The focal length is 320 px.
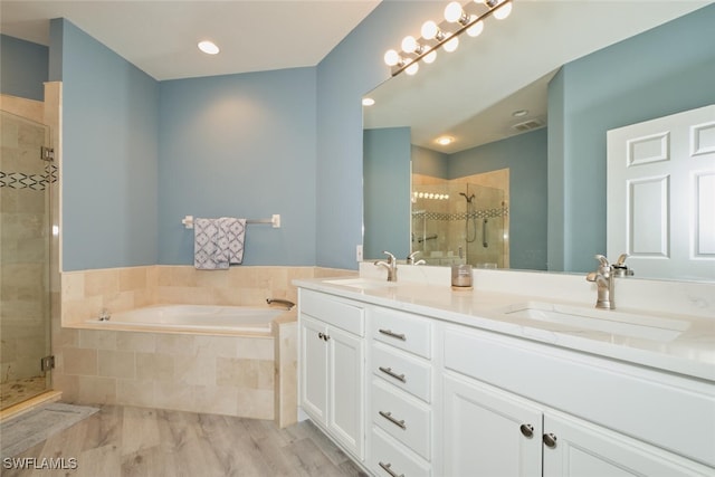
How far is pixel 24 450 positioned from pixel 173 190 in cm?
197

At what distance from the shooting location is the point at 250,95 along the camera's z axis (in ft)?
9.19

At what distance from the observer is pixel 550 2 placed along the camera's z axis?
4.13 ft

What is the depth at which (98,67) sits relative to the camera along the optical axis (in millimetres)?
2393

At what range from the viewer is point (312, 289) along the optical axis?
1705 millimetres

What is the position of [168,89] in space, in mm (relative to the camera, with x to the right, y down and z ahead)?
(-1705, -1338, 2926)

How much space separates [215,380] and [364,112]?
1.94m

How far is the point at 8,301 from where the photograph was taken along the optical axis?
2199mm

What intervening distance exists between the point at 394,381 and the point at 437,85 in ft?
4.88

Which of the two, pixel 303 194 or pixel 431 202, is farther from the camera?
pixel 303 194

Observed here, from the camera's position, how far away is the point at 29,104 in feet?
7.91

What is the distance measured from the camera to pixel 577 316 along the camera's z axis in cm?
106

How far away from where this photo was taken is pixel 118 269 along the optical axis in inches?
99.4

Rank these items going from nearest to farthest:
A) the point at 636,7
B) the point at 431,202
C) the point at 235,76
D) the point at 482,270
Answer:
the point at 636,7
the point at 482,270
the point at 431,202
the point at 235,76

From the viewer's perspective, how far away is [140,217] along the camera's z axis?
273 centimetres

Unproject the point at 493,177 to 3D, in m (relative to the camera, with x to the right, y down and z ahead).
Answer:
(0.61, -0.27, 1.45)

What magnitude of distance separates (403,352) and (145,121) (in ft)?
9.64

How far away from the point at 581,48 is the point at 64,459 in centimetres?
282

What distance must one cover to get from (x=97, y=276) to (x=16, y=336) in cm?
62

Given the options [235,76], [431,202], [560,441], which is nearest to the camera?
[560,441]

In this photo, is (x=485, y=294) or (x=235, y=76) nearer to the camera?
(x=485, y=294)

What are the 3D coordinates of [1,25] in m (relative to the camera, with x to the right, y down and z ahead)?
(-2.43, -1.46, 2.22)

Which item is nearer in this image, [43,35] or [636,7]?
[636,7]
